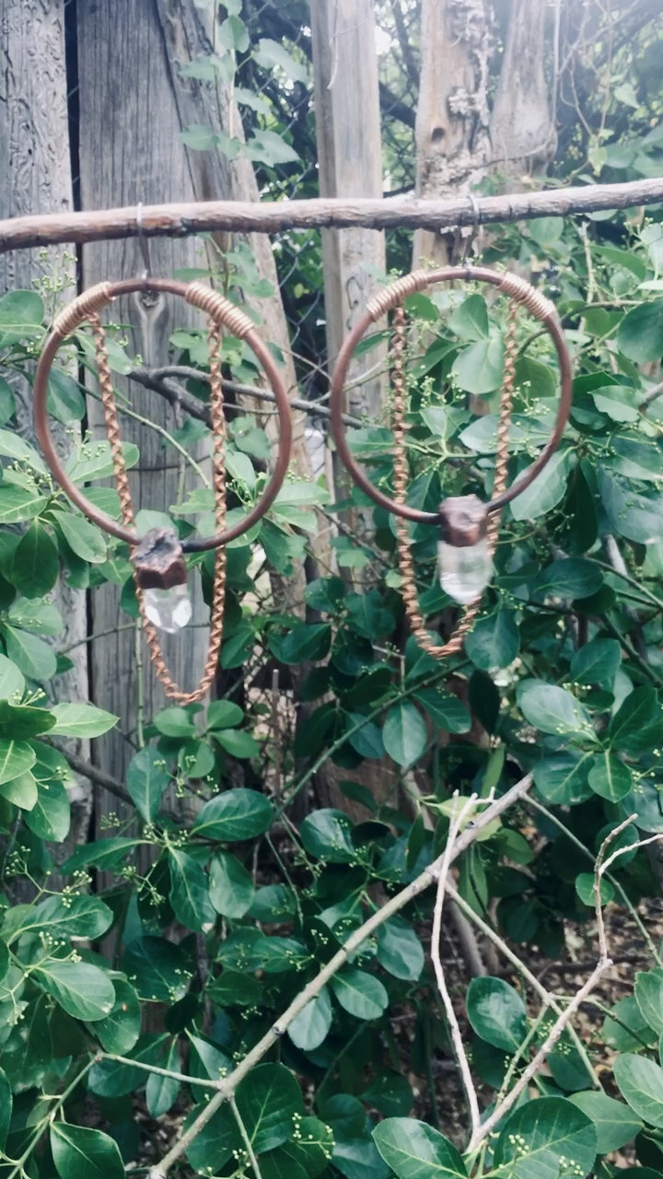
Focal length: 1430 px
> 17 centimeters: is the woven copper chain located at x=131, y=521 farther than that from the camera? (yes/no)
yes
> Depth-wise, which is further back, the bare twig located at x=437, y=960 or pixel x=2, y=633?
Pixel x=2, y=633 is more distant.
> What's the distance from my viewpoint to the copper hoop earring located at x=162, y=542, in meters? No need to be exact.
About 0.38 meters from the camera.
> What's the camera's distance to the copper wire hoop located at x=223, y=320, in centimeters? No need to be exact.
36 centimeters or so.
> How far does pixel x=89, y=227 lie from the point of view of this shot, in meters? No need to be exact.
Estimated at 0.38 meters.
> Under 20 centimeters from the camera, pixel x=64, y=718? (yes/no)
no
